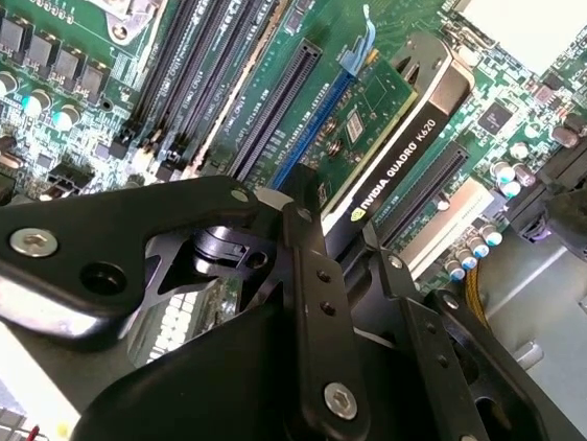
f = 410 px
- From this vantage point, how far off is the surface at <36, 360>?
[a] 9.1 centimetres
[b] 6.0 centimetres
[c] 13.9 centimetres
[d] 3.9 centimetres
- b
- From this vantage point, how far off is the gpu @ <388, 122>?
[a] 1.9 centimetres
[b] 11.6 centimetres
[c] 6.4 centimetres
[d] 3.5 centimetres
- b
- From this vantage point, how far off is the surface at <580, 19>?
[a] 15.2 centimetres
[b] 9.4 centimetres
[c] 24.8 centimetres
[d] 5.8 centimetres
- a
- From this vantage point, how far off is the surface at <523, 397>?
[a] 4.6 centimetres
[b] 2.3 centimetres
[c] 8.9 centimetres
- c
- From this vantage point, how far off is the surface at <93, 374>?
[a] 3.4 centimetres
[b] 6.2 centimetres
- b
